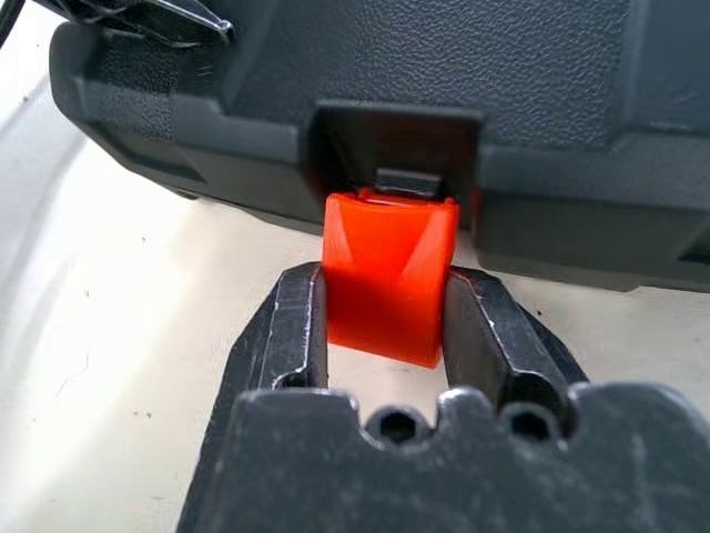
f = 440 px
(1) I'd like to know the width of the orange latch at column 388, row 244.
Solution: 2.8 centimeters
